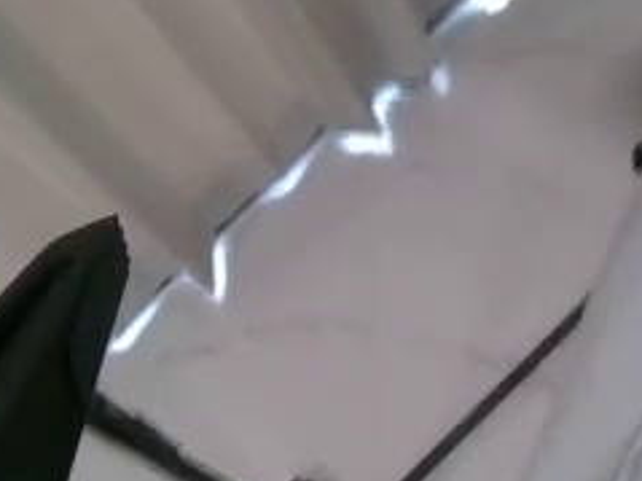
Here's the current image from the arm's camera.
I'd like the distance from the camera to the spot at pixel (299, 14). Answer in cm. It's roughly 142.5 centimeters from the lens.
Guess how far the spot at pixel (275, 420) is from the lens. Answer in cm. Looks like 135.7 centimeters.
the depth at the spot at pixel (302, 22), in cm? That's 143.7 centimeters.
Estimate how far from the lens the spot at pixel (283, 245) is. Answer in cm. It's roughly 156.1 centimeters from the lens.
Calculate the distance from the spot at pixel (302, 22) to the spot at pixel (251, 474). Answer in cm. Around 71.8 centimeters.
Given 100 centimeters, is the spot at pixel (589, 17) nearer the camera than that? Nope.
